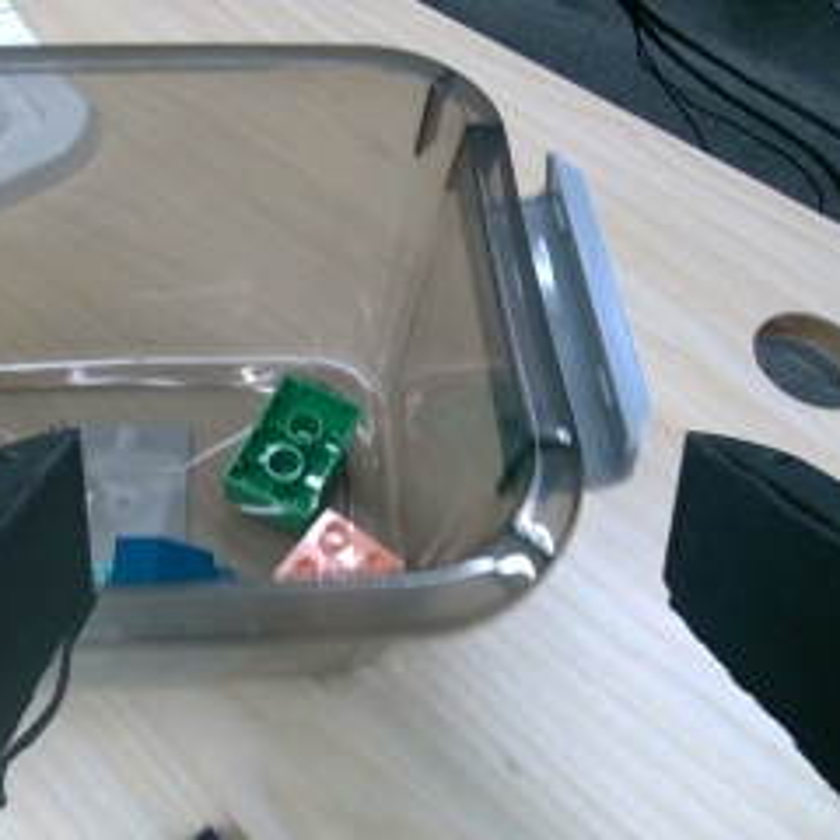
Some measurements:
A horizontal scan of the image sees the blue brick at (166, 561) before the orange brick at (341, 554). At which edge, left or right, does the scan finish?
right
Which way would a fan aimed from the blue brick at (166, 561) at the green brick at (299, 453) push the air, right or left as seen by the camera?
right
